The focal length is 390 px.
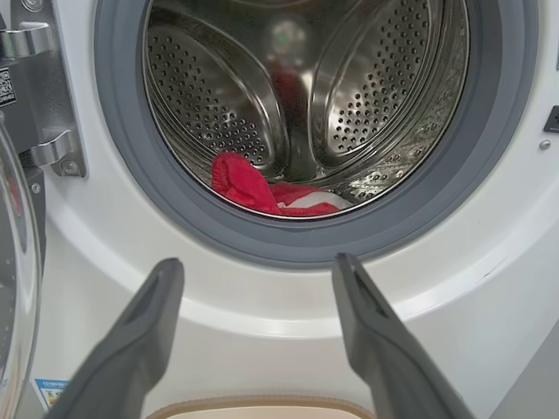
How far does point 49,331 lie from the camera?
380 millimetres

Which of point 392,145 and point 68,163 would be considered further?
point 392,145

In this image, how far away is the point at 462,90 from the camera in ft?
1.115

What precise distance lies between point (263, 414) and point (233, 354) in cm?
7.7

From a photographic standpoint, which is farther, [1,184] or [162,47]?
[162,47]

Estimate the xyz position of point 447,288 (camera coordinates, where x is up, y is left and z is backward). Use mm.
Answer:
(-77, -163, -386)

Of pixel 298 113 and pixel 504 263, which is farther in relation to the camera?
pixel 298 113

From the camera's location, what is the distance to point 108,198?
0.325 metres

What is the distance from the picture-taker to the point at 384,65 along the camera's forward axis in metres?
0.604

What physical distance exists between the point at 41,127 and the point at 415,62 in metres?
0.533

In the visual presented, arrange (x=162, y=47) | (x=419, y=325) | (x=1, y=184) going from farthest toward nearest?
(x=162, y=47) → (x=419, y=325) → (x=1, y=184)

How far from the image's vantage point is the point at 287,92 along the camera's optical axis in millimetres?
614

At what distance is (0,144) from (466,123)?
32.8 centimetres

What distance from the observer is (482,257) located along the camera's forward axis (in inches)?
14.72

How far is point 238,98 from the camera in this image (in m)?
0.622

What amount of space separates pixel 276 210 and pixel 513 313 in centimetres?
26.7

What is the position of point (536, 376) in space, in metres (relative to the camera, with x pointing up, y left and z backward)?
(-0.270, -0.412, -0.634)

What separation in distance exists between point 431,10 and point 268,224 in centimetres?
42.0

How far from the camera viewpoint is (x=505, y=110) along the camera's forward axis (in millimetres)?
301

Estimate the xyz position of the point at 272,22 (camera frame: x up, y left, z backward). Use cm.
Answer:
(26.9, 1.1, -55.1)

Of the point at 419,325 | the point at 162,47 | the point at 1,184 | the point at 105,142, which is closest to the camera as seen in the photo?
the point at 1,184

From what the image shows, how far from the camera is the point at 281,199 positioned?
0.474 metres

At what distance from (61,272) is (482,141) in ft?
1.235
